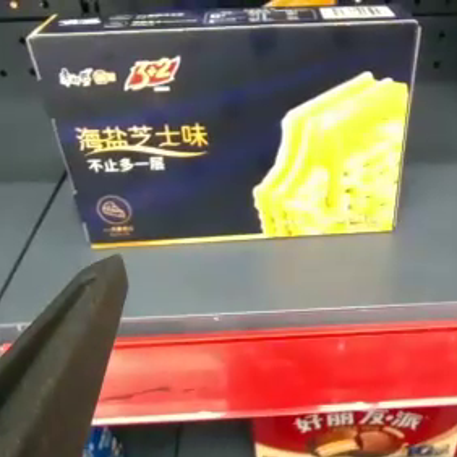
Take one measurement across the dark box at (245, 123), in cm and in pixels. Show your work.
Actual size ≈ 15.6 cm
Opposite edges: (55, 132), (408, 116)
Apparent size = √((408 − 55)² + (132 − 116)²) = 353 px
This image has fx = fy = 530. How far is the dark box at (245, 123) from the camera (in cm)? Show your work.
Distance from the camera = focal length × actual size ÷ apparent size = 530 × 15.6 ÷ 353 = 23.4 cm
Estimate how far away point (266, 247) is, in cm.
26.7
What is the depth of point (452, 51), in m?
0.450
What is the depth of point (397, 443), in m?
0.607
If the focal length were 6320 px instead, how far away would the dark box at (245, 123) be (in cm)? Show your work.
Distance from the camera = focal length × actual size ÷ apparent size = 6320 × 15.6 ÷ 353 = 279.3 cm
